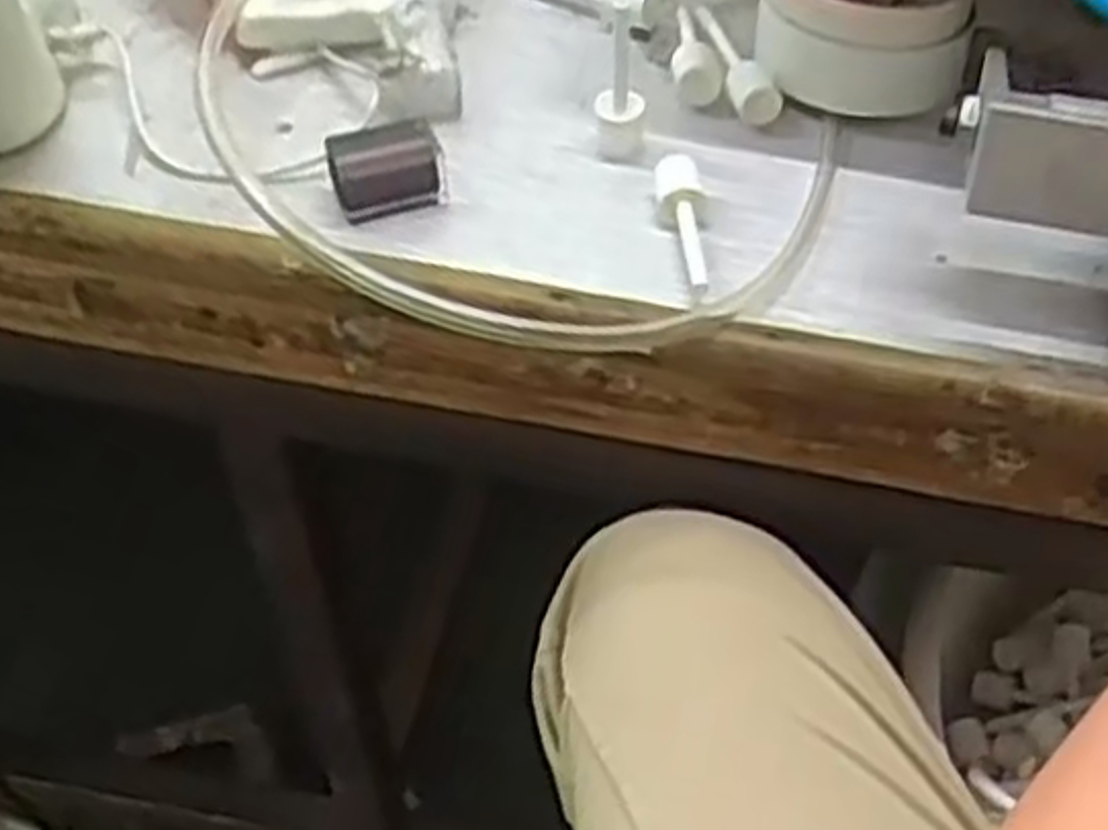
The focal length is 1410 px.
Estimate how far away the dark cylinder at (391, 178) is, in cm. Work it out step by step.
Edges: (329, 178), (441, 151)
Actual size ≈ 4.3 cm
Apparent size = √((441 − 329)² + (178 − 151)²) = 115 px
Distance = focal length × actual size ÷ apparent size = 1410 × 4.3 ÷ 115 = 52.7 cm
